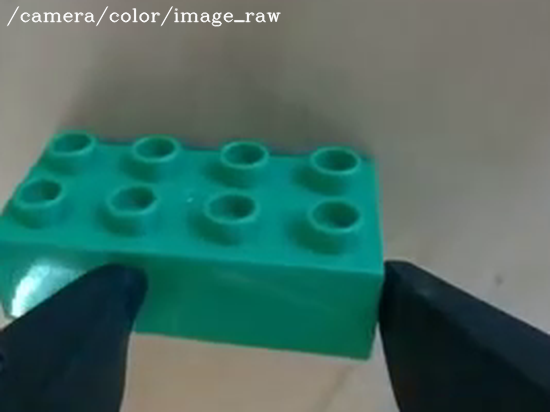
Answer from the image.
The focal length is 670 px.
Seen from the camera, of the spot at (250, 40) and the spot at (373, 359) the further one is the spot at (373, 359).
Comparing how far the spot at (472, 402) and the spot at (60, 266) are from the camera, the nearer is the spot at (472, 402).
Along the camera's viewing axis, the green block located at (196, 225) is 4.2in out.
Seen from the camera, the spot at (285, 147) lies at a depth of 5.0in.
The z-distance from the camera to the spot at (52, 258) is 4.1in.
